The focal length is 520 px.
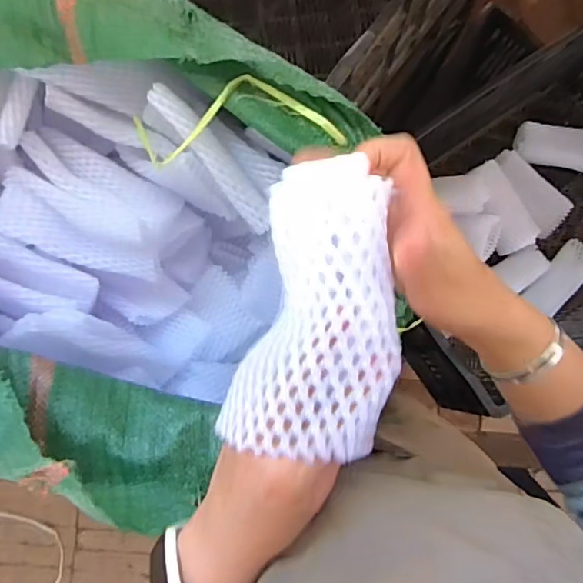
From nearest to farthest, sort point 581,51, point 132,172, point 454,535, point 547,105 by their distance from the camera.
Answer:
point 454,535 < point 132,172 < point 581,51 < point 547,105

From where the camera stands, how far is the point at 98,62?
1.559ft

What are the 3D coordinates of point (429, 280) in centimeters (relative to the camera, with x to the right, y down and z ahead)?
(7.0, -0.5, 26.1)

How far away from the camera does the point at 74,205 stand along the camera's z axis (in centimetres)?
51.1

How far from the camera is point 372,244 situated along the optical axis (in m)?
0.255

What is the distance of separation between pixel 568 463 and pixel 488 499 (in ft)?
0.303

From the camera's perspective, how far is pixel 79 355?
1.579ft

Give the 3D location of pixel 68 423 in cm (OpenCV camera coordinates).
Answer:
(-17.9, 10.7, 42.9)

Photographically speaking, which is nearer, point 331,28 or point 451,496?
point 451,496

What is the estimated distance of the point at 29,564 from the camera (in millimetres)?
1313

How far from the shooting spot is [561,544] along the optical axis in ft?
0.759

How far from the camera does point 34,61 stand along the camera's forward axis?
1.555 ft

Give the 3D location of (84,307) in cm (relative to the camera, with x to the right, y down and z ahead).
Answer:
(-20.6, 1.7, 53.9)

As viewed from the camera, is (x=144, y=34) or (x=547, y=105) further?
(x=547, y=105)

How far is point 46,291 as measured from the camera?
0.522 meters

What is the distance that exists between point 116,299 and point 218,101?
241mm

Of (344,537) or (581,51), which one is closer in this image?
(344,537)

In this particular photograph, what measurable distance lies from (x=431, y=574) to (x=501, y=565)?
32mm

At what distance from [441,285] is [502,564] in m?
0.131

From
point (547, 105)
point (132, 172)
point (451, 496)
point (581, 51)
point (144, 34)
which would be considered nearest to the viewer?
point (451, 496)

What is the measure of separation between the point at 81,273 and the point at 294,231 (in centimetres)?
33.9

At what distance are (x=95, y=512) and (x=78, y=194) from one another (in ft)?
0.963

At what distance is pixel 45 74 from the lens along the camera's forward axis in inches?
18.93
